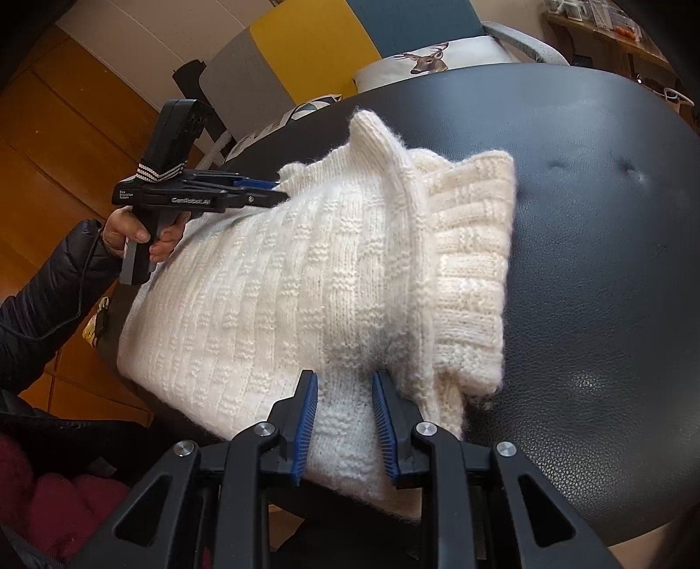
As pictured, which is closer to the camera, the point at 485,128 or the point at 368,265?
the point at 368,265

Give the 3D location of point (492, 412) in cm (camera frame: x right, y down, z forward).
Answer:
(7.2, 5.2, 10.9)

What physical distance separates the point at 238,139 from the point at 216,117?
173mm

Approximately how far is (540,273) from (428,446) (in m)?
0.12

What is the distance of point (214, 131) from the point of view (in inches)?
39.31

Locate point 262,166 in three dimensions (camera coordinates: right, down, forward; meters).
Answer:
(-0.137, -0.232, 0.395)

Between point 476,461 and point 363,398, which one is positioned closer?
point 476,461

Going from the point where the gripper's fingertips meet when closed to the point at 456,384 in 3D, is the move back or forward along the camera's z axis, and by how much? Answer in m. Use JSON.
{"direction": "back", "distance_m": 0.032}

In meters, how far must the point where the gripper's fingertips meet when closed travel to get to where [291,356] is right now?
0.03

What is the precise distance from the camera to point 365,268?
5.03 inches

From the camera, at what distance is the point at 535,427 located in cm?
9.3

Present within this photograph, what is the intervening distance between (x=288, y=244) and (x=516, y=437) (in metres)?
0.17

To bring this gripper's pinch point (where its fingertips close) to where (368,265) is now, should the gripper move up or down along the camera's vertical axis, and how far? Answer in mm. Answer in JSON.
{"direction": "up", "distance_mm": 55}

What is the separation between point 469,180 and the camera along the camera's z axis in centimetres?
12.4

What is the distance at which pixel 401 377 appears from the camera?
0.10 meters

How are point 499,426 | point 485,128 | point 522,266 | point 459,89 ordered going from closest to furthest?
point 499,426 → point 522,266 → point 485,128 → point 459,89

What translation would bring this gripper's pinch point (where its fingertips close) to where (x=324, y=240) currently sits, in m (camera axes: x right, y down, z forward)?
(-0.012, -0.073, 0.023)

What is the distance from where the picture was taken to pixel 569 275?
0.368 feet

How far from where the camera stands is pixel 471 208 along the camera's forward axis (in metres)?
0.12

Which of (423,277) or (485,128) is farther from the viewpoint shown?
(485,128)

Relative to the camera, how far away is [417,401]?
9.3 cm

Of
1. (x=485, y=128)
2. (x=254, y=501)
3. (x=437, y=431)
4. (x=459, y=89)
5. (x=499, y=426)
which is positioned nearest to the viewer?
(x=254, y=501)

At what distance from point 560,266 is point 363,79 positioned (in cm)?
81.9

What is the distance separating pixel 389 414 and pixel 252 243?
0.534 feet

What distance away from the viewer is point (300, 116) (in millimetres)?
697

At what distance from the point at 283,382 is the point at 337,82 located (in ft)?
3.31

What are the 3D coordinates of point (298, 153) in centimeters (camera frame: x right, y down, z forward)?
(-6.6, -21.8, 34.4)
